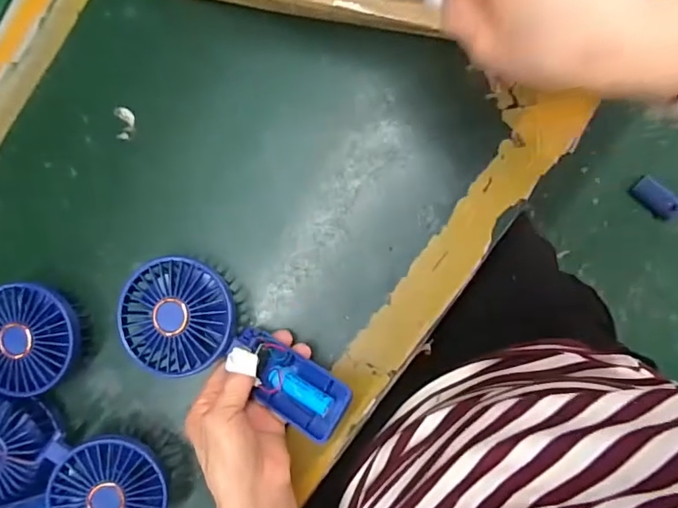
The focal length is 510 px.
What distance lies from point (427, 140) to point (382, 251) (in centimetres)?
8.7

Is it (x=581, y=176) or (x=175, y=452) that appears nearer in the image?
(x=175, y=452)

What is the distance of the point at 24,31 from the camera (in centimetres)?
41.5

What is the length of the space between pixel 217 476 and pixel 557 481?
0.634 ft

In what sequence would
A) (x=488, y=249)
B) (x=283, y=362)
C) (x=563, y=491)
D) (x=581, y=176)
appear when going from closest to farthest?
(x=563, y=491) < (x=283, y=362) < (x=488, y=249) < (x=581, y=176)

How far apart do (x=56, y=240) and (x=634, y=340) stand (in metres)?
1.12

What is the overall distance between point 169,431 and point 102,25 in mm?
335

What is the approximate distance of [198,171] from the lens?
412mm

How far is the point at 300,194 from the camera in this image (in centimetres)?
40.9

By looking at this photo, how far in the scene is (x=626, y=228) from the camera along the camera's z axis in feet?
3.84

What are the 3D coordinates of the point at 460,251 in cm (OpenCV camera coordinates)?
(8.6, -0.1, 39.6)

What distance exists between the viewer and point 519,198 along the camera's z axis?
0.40 m

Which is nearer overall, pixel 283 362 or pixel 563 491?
pixel 563 491

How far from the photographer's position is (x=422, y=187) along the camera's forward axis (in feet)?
1.31

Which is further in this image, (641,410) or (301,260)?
(301,260)

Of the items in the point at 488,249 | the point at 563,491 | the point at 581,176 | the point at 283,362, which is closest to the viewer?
the point at 563,491

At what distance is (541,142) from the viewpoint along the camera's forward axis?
40.1 centimetres

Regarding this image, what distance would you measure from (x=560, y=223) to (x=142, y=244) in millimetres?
969

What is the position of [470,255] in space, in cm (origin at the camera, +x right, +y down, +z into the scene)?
(9.4, 0.3, 39.5)

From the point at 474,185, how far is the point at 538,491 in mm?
223

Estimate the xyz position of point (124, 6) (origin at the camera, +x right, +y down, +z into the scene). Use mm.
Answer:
(-173, -197, 412)

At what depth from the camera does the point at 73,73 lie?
16.27 inches

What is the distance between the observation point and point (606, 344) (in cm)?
51.6
